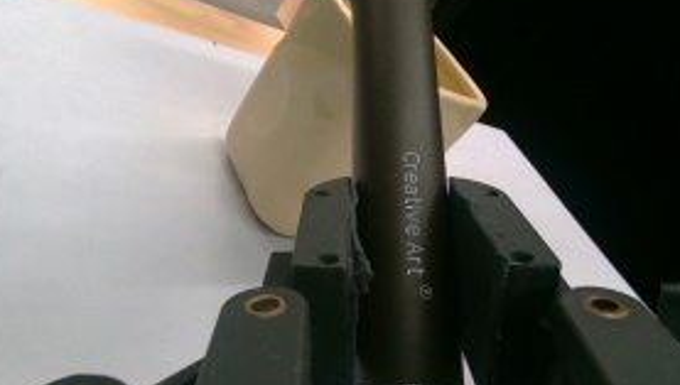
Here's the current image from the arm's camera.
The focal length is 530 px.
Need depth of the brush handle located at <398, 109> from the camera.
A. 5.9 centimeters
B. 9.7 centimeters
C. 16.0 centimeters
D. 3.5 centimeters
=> B. 9.7 centimeters
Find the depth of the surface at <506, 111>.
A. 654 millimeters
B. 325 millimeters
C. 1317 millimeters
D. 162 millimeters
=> C. 1317 millimeters
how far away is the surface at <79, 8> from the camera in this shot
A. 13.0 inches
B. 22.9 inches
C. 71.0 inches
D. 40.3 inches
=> A. 13.0 inches
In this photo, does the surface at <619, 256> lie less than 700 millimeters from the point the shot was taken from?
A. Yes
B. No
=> B. No
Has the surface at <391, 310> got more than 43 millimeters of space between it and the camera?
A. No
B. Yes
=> B. Yes
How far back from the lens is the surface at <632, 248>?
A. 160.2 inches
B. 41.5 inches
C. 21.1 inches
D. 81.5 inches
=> B. 41.5 inches
